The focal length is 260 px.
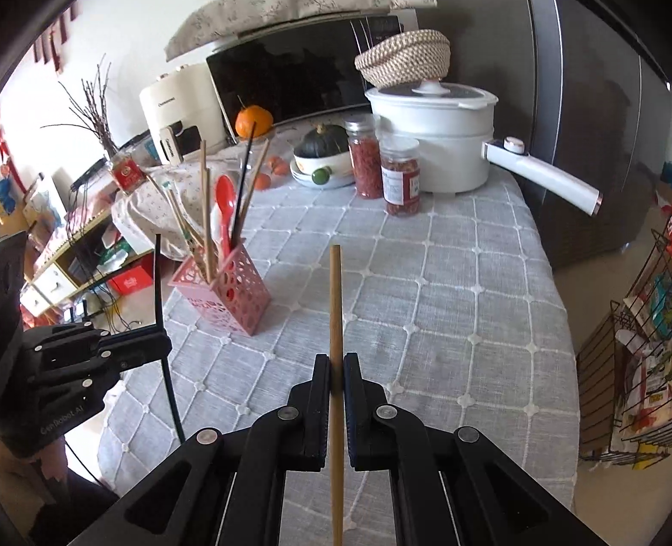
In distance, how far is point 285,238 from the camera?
16.52 inches

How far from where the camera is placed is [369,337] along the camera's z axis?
27.5 centimetres

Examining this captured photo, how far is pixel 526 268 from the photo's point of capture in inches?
11.22

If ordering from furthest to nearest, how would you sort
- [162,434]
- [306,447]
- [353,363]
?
[162,434] > [353,363] > [306,447]

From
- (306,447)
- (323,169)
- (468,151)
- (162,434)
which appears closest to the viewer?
(306,447)

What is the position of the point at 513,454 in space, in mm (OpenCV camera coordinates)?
(159, 157, 151)

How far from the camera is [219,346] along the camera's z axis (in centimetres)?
30.3

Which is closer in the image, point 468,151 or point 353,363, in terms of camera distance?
point 353,363

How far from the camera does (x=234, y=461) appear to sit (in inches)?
2.33

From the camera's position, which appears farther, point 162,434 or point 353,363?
point 162,434

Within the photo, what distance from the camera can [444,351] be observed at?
0.245 meters

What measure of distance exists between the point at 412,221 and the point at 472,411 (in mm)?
284

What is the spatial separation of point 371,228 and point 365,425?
0.349 meters

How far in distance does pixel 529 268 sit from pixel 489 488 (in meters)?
0.334

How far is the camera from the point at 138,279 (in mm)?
912

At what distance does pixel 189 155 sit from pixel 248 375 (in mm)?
635

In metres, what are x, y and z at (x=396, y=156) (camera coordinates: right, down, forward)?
(0.083, -0.163, 0.335)

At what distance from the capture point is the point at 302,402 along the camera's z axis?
8.8 centimetres

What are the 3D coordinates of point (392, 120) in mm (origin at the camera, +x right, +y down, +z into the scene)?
(86, -239, 355)

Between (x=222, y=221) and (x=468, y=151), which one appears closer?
(x=222, y=221)

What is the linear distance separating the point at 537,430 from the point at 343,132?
549 millimetres

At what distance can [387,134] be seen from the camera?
0.373m

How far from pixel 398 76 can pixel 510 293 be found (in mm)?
363
